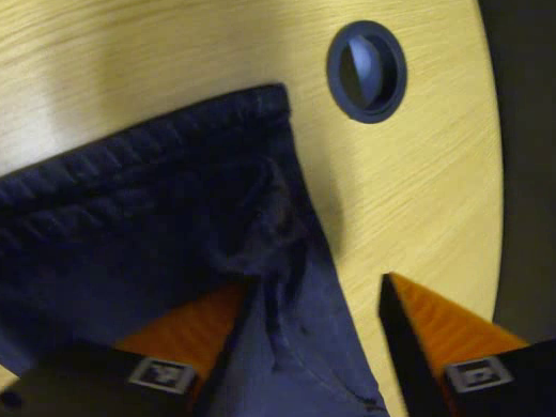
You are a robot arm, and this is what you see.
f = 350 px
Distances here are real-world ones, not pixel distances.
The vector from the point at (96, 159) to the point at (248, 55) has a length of 4.2 in.
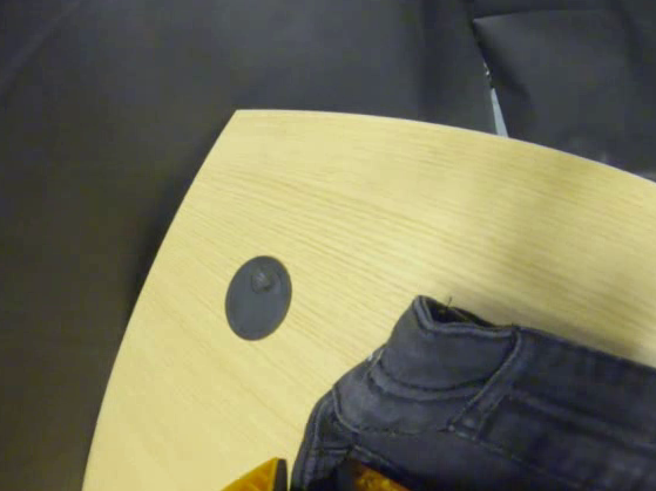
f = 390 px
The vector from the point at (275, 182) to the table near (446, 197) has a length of 5.0 in.
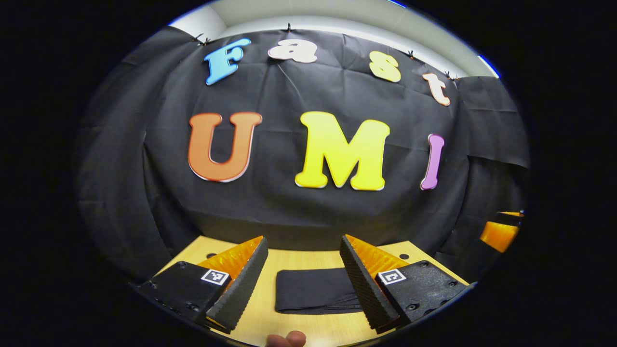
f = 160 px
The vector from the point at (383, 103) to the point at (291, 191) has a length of 19.6 in.
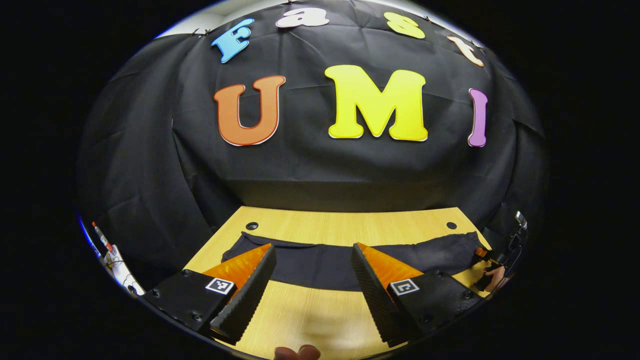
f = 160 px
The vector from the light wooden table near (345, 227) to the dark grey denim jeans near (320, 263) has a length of 8.1 in.
